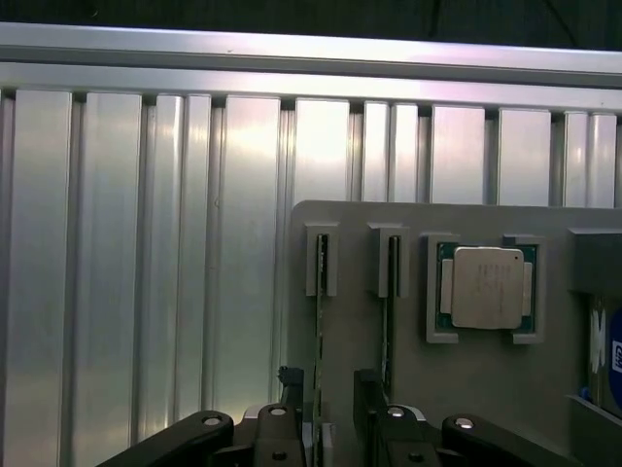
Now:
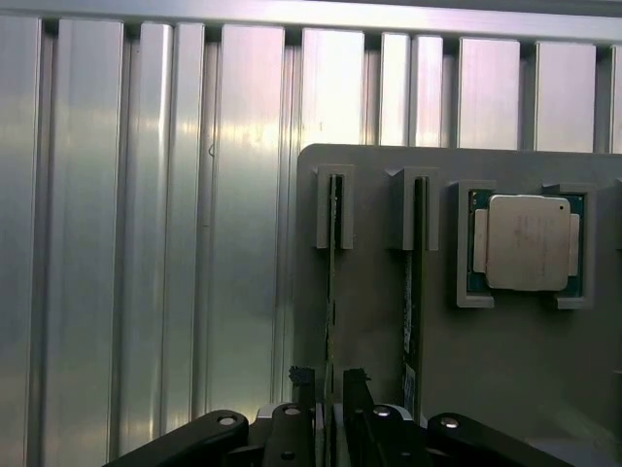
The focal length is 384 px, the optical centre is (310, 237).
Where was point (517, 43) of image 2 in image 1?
[482, 109]
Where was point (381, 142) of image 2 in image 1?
[364, 192]
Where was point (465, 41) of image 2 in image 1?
[436, 108]
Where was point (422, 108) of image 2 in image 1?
[399, 166]
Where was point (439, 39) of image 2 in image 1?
[414, 106]
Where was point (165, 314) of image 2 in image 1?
[177, 344]
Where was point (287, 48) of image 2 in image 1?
[282, 112]
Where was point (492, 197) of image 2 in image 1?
[456, 249]
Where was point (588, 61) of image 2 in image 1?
[544, 125]
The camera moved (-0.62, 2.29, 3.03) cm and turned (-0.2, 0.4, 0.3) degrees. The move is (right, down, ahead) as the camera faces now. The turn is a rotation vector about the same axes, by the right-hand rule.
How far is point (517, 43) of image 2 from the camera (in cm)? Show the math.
Match in image 1: (482, 109)
Lens distortion: small
Corrected for the turn = (482, 109) rotated by (0.2, -0.4, -0.3) degrees = (478, 107)
Disparity in y = 107 - 43 = 64 px
Pixels from centre = 107 - 237 = -130 px
Depth = (focal length * move down - pixels from centre * move ahead) / disparity = (384 * 2.29 - (-130) * 3.03) / 64 = (879.36 - (-393.9)) / 64 = 1273.26 / 64 = 19.9 cm
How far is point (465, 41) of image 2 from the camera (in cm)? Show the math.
Match in image 1: (436, 108)
Lens distortion: small
Corrected for the turn = (436, 108) rotated by (0.2, -0.4, -0.3) degrees = (433, 106)
Disparity in y = 106 - 41 = 65 px
Pixels from centre = 106 - 237 = -131 px
Depth = (focal length * move down - pixels from centre * move ahead) / disparity = (384 * 2.29 - (-131) * 3.03) / 65 = (879.36 - (-396.93)) / 65 = 1276.29 / 65 = 19.6 cm
